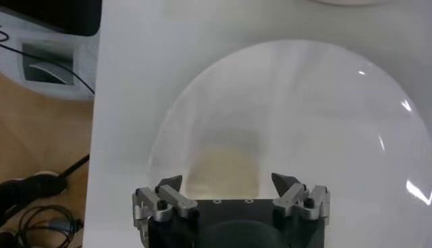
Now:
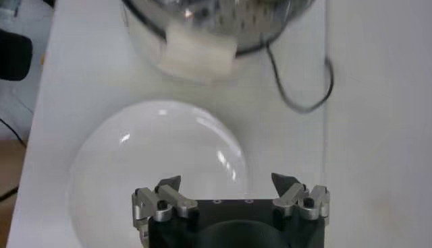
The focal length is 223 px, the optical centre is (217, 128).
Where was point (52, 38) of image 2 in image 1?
out of view
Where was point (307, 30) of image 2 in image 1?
out of view
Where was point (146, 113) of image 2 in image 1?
[262, 64]
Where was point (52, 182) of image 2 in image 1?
[128, 168]
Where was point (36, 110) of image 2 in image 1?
[100, 63]
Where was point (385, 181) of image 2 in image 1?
out of view
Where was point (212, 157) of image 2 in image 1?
[366, 141]
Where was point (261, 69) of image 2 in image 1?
out of view
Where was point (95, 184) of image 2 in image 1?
[184, 176]
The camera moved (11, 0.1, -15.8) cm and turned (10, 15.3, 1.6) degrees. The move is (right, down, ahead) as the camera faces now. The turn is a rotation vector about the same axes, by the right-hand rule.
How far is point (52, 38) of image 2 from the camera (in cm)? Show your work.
In image 1: out of view, so can't triangulate
Depth by eye ~ 39.4 cm
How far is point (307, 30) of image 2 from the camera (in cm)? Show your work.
In image 1: out of view, so can't triangulate
Depth by eye ~ 54.8 cm
